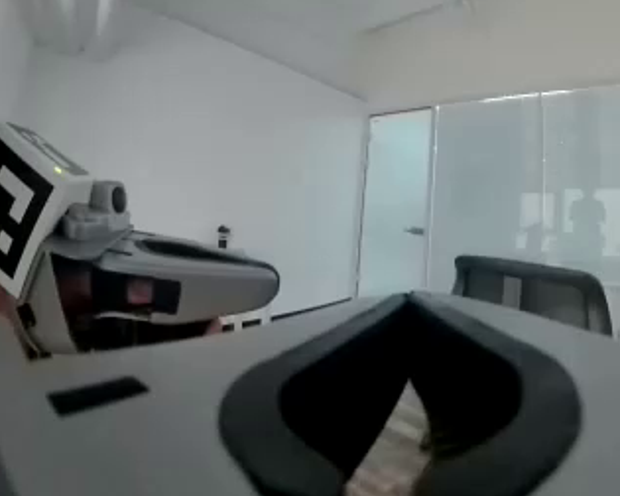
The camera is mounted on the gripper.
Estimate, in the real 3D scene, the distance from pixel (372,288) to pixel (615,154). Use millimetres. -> 2853 millimetres
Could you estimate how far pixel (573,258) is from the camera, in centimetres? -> 175.8 centimetres
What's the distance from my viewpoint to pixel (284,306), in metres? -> 3.204 metres
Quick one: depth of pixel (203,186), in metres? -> 2.613 metres
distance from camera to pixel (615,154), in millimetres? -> 1361 millimetres
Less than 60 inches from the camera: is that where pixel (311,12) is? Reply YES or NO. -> NO
